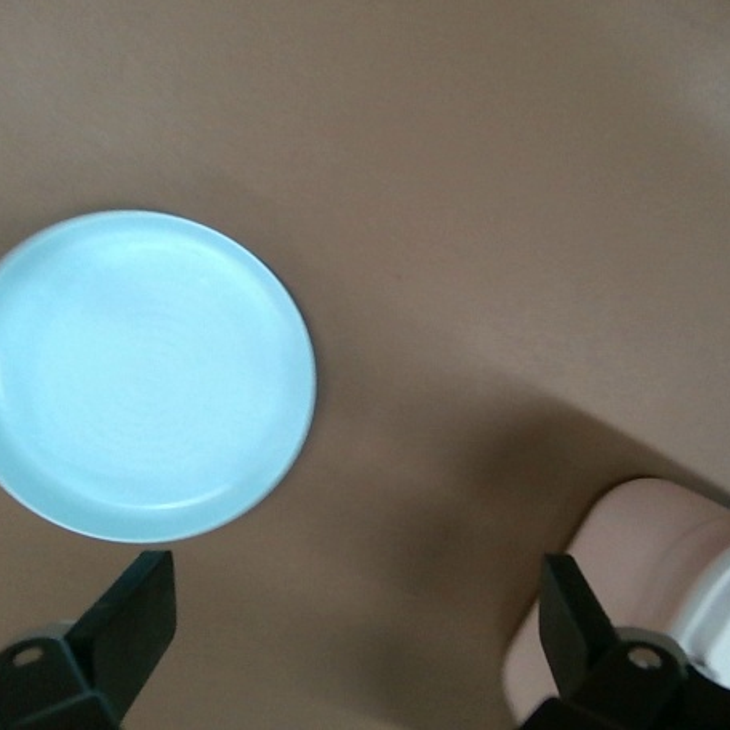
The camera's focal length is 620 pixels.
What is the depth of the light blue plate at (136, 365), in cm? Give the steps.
Physical size ≈ 18.6 cm
Opposite edges: (134, 212), (134, 541)
Size in pixels = 541 − 212 = 329 px
Distance from the camera = focal length × physical size ÷ size in pixels = 620 × 18.6 ÷ 329 = 35.1 cm
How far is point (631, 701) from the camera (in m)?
0.09
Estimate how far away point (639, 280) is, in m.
0.41
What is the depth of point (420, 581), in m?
0.42
